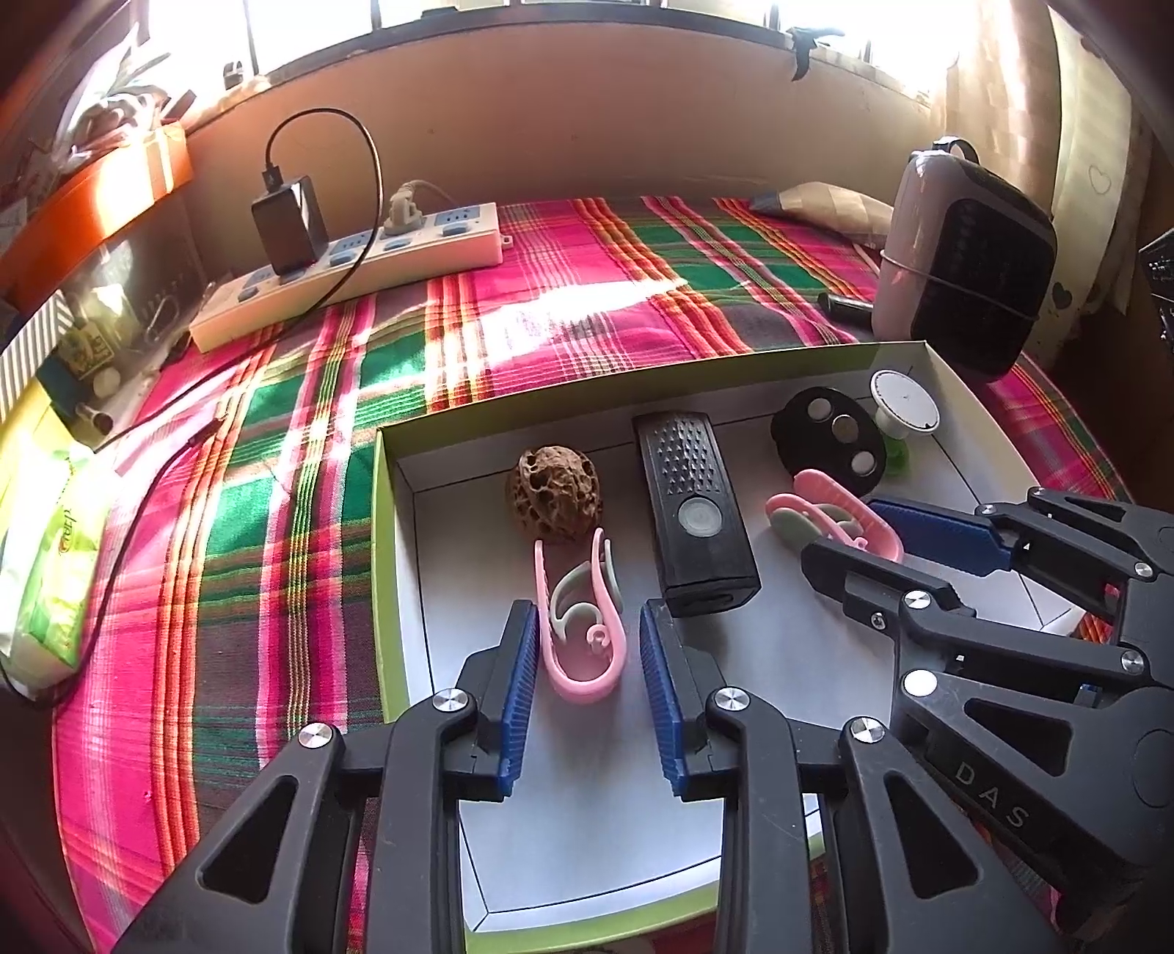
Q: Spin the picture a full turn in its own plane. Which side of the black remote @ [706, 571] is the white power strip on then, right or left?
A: left
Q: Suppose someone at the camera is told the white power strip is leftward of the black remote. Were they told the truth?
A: yes
